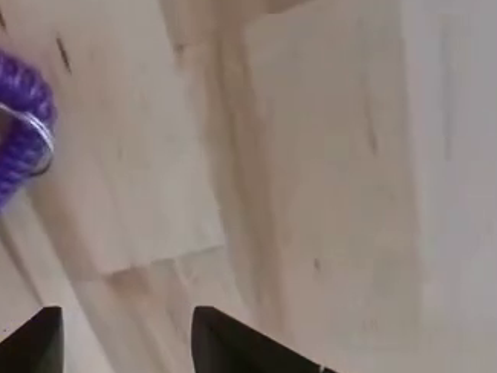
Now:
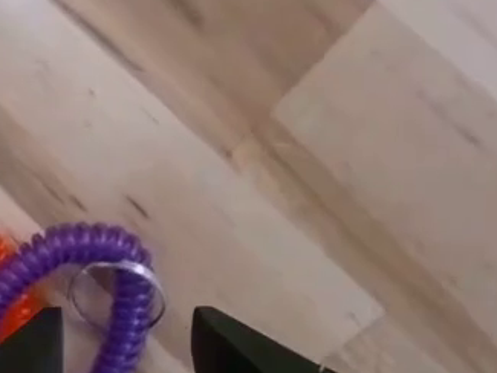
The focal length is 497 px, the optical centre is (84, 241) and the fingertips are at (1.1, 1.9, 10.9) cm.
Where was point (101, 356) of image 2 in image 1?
out of view
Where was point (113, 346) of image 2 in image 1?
out of view
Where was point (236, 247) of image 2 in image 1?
[140, 139]
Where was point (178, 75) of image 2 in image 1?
out of view
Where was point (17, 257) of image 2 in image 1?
out of view
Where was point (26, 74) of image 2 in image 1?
out of view
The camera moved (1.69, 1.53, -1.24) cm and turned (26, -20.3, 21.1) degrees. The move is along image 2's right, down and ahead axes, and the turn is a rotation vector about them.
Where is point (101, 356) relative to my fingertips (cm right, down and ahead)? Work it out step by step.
In image 1: out of view, so can't triangulate
Depth by eye ~ 12.6 cm
Right of the camera = (x - centre x) * depth / focal length = (101 - 84) * 12.6 / 497 = 0.4 cm
Down from the camera = (y - centre y) * depth / focal length = (356 - 241) * 12.6 / 497 = 2.9 cm
Offset = (right, down, depth) - fingertips = (0.4, 2.9, 12.6) - (1.1, 1.9, 10.9) = (-0.7, 1.0, 1.7) cm
Is that point where the fingertips would close? maybe
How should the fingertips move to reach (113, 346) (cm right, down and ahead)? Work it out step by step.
In image 1: out of view, so can't triangulate
Depth by eye ~ 12.4 cm
Right of the camera = (x - centre x) * depth / focal length = (113 - 84) * 12.4 / 497 = 0.7 cm
Down from the camera = (y - centre y) * depth / focal length = (346 - 241) * 12.4 / 497 = 2.6 cm
Offset = (right, down, depth) - fingertips = (0.7, 2.6, 12.4) - (1.1, 1.9, 10.9) = (-0.4, 0.7, 1.5) cm
Is that point where the fingertips would close? maybe
